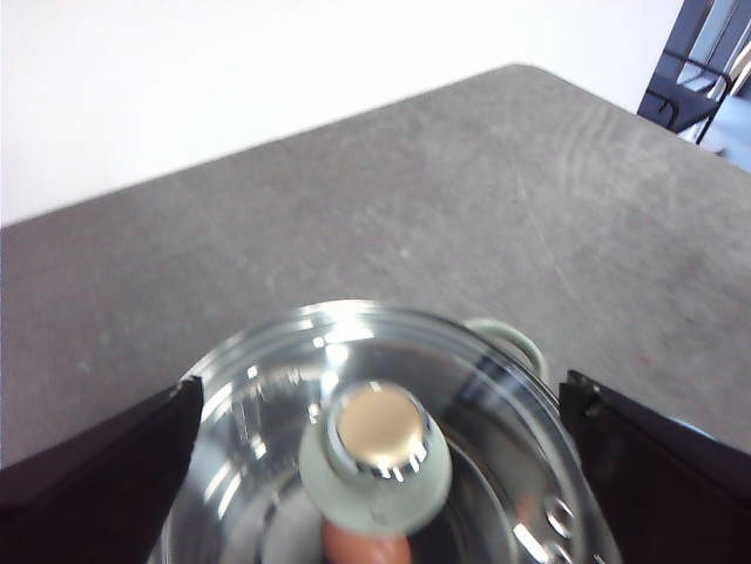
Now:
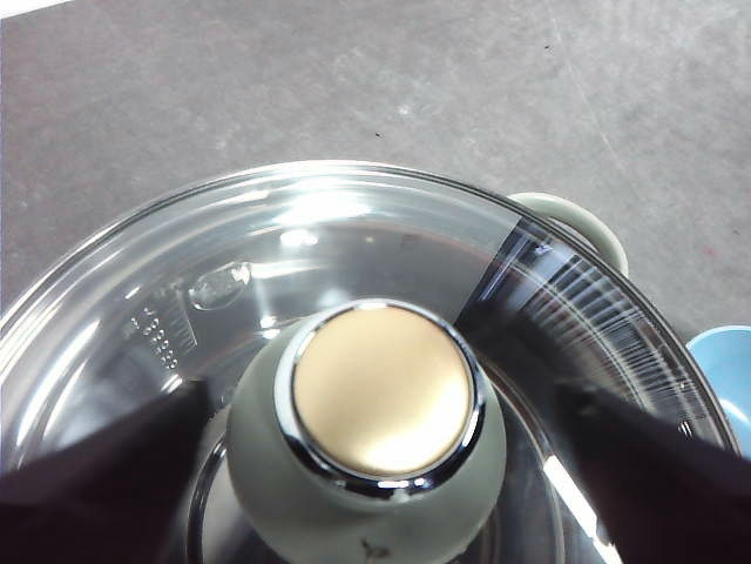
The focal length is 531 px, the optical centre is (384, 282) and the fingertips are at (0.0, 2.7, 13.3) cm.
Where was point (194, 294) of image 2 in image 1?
[263, 392]
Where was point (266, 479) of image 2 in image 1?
[324, 483]
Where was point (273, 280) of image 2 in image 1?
[315, 381]
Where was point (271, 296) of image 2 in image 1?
[314, 391]
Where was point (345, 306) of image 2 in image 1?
[364, 388]
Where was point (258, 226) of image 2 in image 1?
[310, 345]
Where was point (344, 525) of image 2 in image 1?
[366, 501]
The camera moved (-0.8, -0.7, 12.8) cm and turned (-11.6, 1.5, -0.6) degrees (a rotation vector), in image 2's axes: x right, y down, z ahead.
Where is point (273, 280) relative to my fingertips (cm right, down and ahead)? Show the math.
Match in image 1: (315, 381)
Lens distortion: small
Without the rotation = (315, 381) rotated by (11.6, -1.5, 0.6) degrees = (302, 272)
Shift in x = 302 - 273 = 29 px
Pixels from centre = 302 - 384 = -82 px
Depth = (focal length × move right - pixels from centre × move ahead) / shift = (531 × (-0.8) - (-82) × 12.8) / 29 = (-424.8 - (-1049.6)) / 29 = 624.8 / 29 = 21.5 cm
Right of the camera = (x - centre x) × depth / focal length = (273 - 384) × 21.5 / 531 = -4.5 cm
Down from the camera = (y - centre y) × depth / focal length = (280 - 282) × 21.5 / 531 = -0.1 cm
From the fingertips = (right, down, depth) - fingertips = (-4.5, -0.1, 21.5) - (0.0, 2.7, 13.3) = (-4.5, -2.8, 8.2) cm
Is that point where the fingertips would close? no
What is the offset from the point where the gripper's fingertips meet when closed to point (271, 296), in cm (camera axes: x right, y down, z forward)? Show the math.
Match in image 1: (314, 391)
Lens distortion: small
Without the rotation = (314, 391) rotated by (11.6, -1.5, 0.6) degrees = (301, 281)
Shift in x = 301 - 271 = 30 px
Pixels from centre = 301 - 384 = -83 px
Depth = (focal length × move right - pixels from centre × move ahead) / shift = (531 × (-0.8) - (-83) × 12.8) / 30 = (-424.8 - (-1062.4)) / 30 = 637.6 / 30 = 21.3 cm
Right of the camera = (x - centre x) × depth / focal length = (271 - 384) × 21.3 / 531 = -4.5 cm
Down from the camera = (y - centre y) × depth / focal length = (296 - 282) × 21.3 / 531 = 0.6 cm
From the fingertips = (right, down, depth) - fingertips = (-4.5, 0.6, 21.3) - (0.0, 2.7, 13.3) = (-4.5, -2.1, 8.0) cm
Is that point where the fingertips would close? no
